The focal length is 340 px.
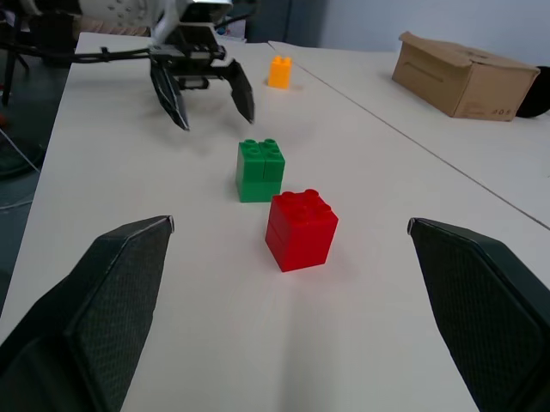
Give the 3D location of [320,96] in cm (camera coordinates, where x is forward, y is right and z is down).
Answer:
(50.5, 7.4, -16.0)

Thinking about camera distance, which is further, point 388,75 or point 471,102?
point 388,75

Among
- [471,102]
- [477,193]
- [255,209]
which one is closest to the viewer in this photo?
[255,209]

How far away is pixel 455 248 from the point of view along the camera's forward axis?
0.253ft

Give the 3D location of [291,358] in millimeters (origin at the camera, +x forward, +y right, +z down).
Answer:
(157, 9, 72)

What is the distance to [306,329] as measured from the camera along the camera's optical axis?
171mm

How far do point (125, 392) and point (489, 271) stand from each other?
0.077 metres

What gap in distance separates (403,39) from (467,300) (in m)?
0.667

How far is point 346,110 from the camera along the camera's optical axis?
0.467 metres

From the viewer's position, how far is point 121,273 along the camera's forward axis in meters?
0.066

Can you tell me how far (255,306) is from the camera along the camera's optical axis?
0.179 meters

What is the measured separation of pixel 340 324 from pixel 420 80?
54.0cm

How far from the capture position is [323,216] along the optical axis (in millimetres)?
196

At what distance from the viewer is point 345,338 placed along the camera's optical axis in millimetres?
169

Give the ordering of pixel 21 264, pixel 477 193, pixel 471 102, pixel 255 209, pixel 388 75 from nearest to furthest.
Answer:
1. pixel 21 264
2. pixel 255 209
3. pixel 477 193
4. pixel 471 102
5. pixel 388 75

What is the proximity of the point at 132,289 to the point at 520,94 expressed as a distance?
646mm

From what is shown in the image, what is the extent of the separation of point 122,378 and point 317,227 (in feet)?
0.460

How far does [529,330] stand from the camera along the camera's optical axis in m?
0.057

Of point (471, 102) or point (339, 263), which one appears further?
point (471, 102)

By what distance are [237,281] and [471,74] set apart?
0.485m

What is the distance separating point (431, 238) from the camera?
8.7 cm

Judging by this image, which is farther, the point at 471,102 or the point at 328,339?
the point at 471,102

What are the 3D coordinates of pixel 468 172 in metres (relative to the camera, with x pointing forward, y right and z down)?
(0.358, 0.209, -0.034)
